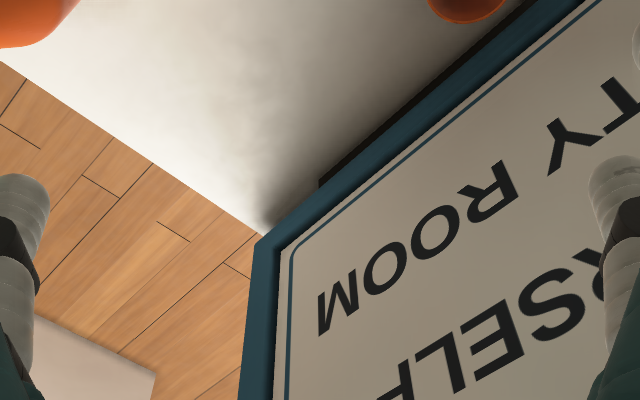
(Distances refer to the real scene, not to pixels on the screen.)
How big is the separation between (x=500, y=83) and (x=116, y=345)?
207.4 centimetres

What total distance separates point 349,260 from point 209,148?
190 mm

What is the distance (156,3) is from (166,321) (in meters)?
1.804

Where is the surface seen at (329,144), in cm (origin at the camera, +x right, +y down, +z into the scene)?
(0.9, -5.3, 56.8)

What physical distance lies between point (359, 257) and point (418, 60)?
0.184 meters

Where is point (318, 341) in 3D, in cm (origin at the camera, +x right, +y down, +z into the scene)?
(-0.1, 10.5, 44.0)

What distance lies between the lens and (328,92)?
53.5 cm

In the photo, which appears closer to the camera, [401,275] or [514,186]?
[514,186]

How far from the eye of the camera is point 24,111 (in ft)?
5.278

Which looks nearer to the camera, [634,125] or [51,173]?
[634,125]

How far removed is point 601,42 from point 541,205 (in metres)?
0.126

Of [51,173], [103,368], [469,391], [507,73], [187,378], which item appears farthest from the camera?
[187,378]

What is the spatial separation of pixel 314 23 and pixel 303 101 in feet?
0.241

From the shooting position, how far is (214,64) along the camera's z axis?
517 mm

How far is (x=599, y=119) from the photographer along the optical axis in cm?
35.0

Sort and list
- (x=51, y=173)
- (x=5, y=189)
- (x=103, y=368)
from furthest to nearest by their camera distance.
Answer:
1. (x=103, y=368)
2. (x=51, y=173)
3. (x=5, y=189)

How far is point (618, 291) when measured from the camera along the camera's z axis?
11.1cm

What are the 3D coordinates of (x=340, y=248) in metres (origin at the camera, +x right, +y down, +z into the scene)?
(0.017, 0.040, 0.491)

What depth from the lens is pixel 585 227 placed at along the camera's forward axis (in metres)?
0.314

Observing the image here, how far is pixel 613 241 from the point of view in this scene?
12.5 centimetres

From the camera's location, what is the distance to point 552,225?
1.088 feet

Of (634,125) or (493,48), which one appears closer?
(634,125)

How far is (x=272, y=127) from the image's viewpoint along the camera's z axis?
0.556 metres
